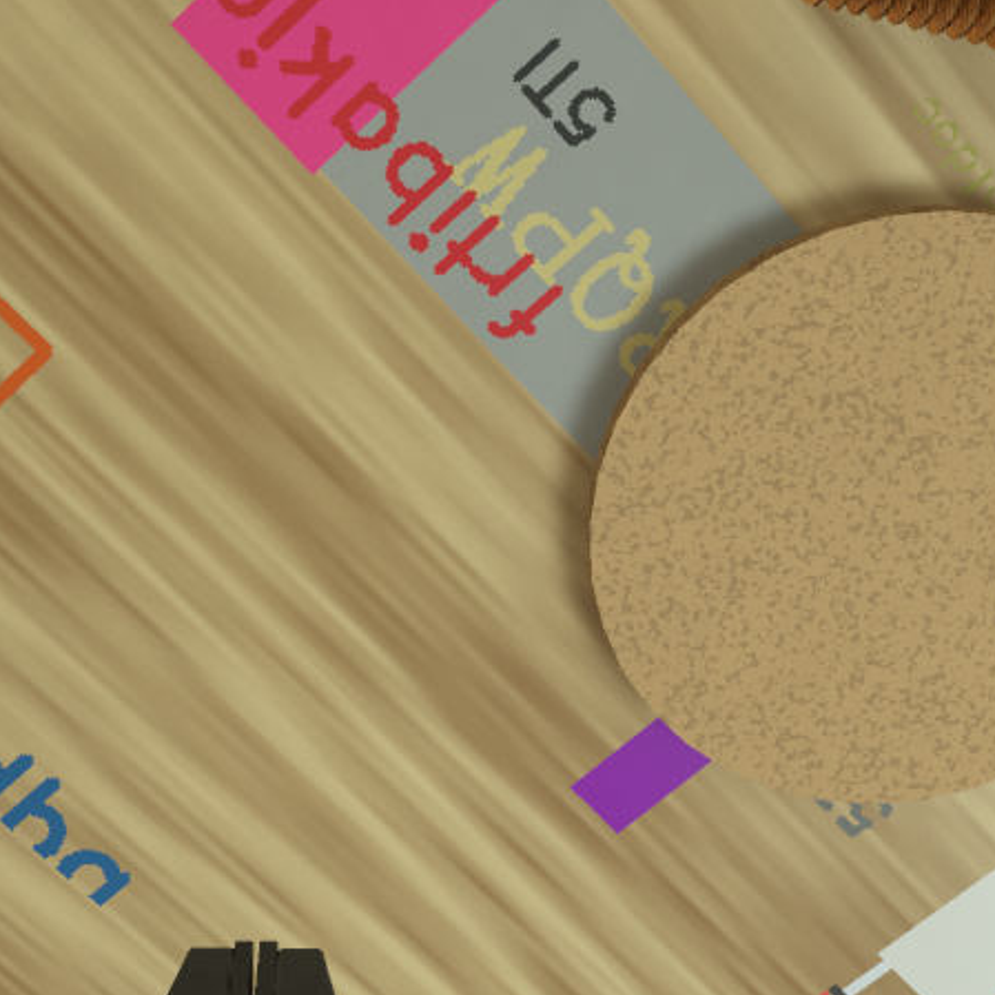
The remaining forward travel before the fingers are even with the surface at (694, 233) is 3 in.
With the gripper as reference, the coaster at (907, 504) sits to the right.
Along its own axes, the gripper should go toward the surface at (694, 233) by 2 in right and 3 in up.
